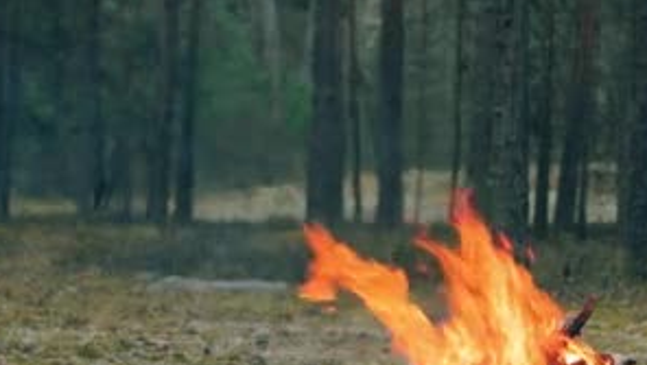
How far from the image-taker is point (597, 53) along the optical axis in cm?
4591

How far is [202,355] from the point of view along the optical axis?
18.3m

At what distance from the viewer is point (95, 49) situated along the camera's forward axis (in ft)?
156

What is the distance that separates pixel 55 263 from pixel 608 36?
28231mm

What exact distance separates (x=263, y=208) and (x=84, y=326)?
44.8 meters

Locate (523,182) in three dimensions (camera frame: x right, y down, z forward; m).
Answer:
(2.89, 0.00, 28.05)

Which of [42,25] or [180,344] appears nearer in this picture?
[180,344]

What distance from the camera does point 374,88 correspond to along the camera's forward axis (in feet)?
254

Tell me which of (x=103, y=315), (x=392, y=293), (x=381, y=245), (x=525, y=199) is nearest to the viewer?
(x=392, y=293)

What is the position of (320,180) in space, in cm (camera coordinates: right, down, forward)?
(-7, -5, 4356)

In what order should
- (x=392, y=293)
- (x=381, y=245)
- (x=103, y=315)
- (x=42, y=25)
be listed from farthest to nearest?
(x=42, y=25)
(x=381, y=245)
(x=103, y=315)
(x=392, y=293)

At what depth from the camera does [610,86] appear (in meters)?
51.4

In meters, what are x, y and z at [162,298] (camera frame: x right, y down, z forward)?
(-2.05, 1.48, 24.71)

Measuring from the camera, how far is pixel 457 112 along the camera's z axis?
4737cm

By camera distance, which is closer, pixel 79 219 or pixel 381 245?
pixel 381 245

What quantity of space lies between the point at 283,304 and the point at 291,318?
1.49 metres

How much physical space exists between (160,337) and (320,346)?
5.57 feet

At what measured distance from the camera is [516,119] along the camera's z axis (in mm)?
26405

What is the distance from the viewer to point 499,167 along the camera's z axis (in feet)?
87.4

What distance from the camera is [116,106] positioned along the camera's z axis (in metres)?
55.0

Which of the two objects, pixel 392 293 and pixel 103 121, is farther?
pixel 103 121

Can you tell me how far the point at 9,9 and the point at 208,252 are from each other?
1955cm

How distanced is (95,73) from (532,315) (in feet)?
127
